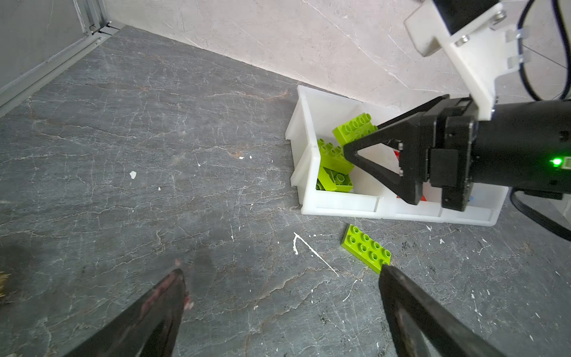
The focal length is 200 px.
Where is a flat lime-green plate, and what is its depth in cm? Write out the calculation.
Position in the image: (366, 248)
Opposite edges: (358, 259), (373, 239)
Size in the image = sqrt((373 - 358)^2 + (259 - 239)^2) = 25 px
Actual size: about 3.4 cm
Depth = focal length * actual size / size in the image = 200 * 3.4 / 25 = 27.2 cm
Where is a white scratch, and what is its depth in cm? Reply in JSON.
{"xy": [311, 253], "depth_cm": 24.3}
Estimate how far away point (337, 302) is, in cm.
21.9
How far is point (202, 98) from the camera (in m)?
0.344
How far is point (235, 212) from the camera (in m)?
0.243
